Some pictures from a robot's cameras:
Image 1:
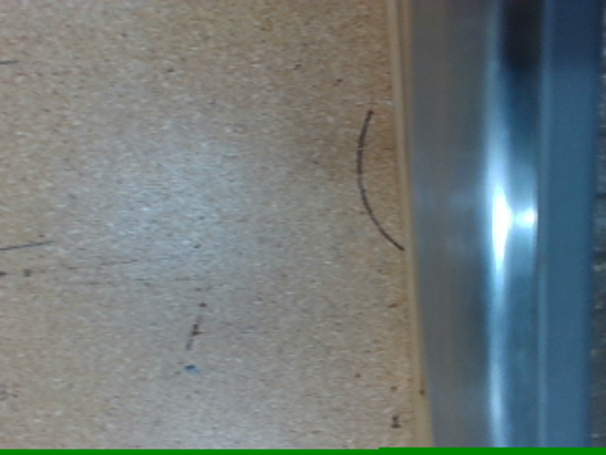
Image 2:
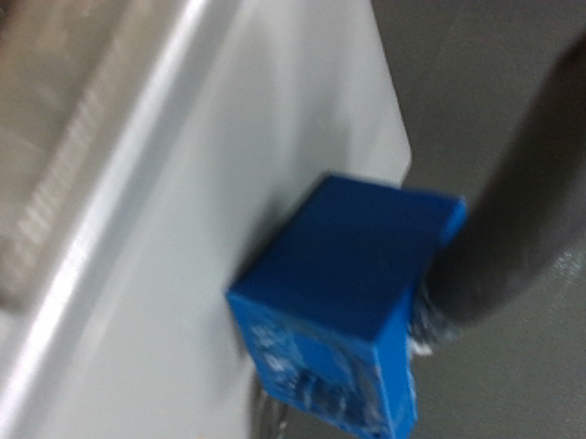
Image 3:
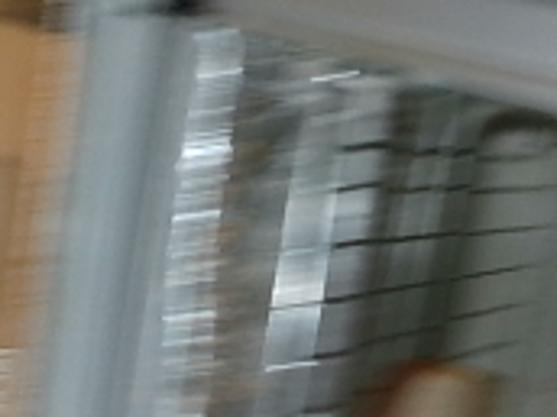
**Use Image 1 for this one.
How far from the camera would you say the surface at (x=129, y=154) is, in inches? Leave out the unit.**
11

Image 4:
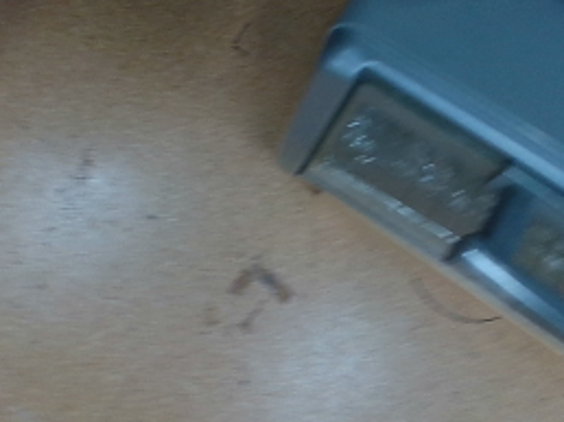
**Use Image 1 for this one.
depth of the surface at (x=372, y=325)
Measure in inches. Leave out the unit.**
13

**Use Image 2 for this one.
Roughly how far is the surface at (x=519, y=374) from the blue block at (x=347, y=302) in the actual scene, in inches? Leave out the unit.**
11

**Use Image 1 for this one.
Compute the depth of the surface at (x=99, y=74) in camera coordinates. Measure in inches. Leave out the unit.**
11

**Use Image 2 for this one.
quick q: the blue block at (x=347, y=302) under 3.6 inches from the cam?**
nope

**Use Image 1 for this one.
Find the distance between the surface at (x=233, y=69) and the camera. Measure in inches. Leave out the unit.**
11

